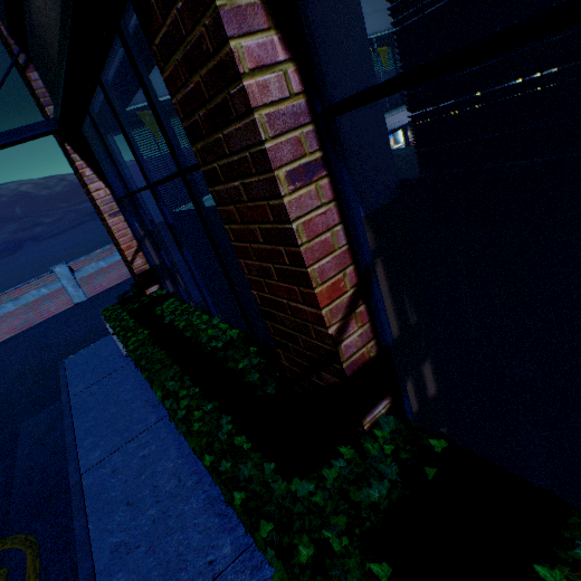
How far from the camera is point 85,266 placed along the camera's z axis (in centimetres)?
1304

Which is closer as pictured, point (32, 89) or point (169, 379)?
point (169, 379)

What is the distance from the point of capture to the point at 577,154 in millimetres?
1302

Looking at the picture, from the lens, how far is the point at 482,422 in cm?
230

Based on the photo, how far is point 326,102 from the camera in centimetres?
151

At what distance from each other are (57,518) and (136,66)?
4626mm

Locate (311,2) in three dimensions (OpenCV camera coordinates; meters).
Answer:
(0.08, -1.15, 1.45)

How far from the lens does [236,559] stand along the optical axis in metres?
2.73

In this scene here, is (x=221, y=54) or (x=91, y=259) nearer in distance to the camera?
(x=221, y=54)

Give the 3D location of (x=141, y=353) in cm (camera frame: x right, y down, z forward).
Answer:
(-174, 73, 403)

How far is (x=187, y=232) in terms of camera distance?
502 cm

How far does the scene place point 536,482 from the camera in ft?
7.20

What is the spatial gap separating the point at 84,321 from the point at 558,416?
11599 millimetres

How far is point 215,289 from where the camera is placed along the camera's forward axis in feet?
17.4

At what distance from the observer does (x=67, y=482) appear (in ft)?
14.1

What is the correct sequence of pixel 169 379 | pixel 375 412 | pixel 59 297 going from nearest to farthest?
pixel 375 412, pixel 169 379, pixel 59 297

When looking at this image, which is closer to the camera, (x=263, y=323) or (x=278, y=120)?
(x=278, y=120)

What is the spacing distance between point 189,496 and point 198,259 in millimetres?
3095

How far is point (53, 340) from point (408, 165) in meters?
11.0

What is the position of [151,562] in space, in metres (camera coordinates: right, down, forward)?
(-1.17, 2.29, 2.90)

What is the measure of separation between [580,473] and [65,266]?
47.5 feet

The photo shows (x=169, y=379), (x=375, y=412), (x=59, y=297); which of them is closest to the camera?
(x=375, y=412)

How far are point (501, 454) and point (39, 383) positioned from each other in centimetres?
851
